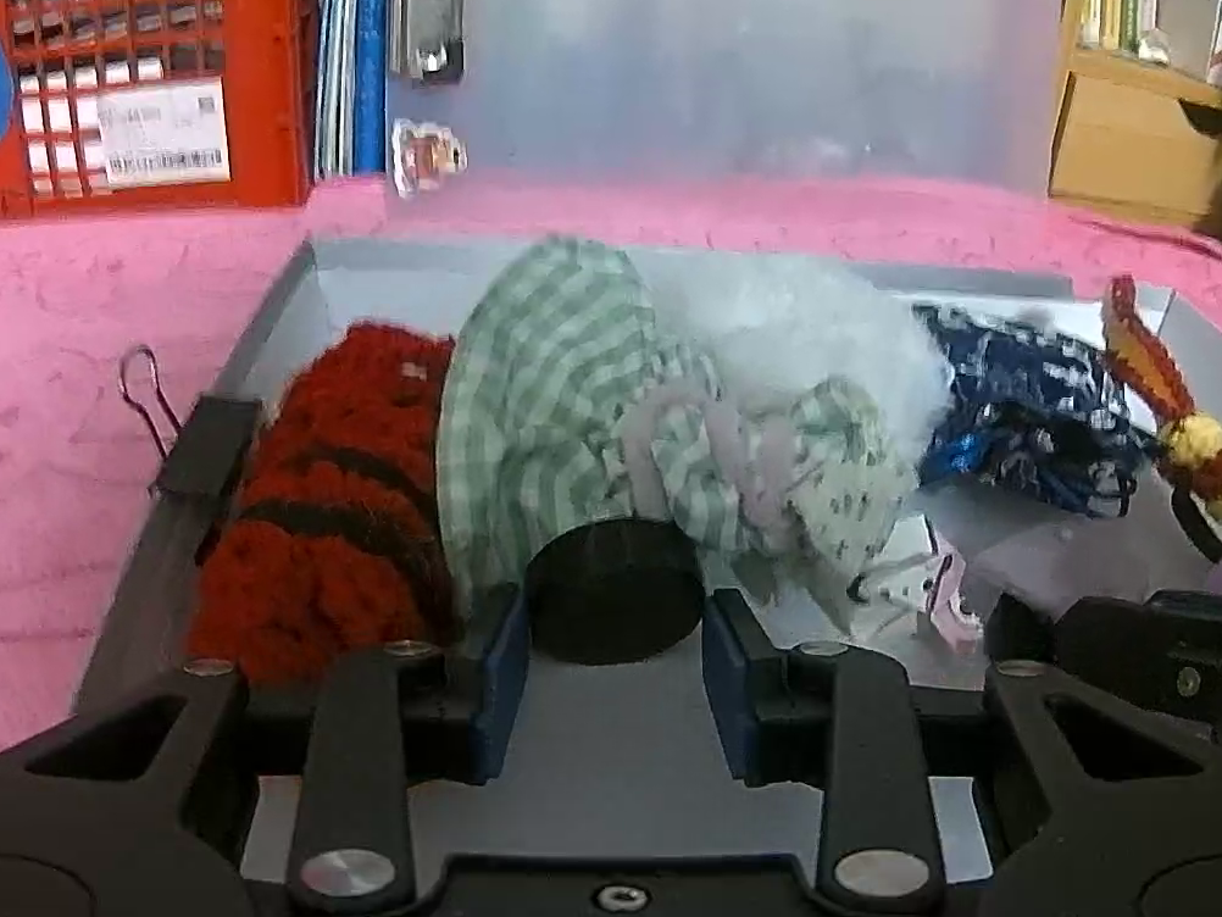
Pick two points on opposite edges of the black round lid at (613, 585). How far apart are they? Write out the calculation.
True span ~ 2.3 cm
Endpoints: (607, 521), (622, 663)
Span in pixels = sqrt((622 - 607)**2 + (663 - 521)**2) = 143 px
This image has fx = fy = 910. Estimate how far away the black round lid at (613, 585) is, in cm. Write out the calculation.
Depth = focal length * true span / span in pixels = 910 * 2.3 / 143 = 14.6 cm
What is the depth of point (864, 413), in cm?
18.1
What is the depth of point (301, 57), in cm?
35.4
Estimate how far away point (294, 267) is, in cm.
24.5
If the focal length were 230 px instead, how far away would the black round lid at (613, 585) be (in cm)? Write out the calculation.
Depth = focal length * true span / span in pixels = 230 * 2.3 / 143 = 3.7 cm
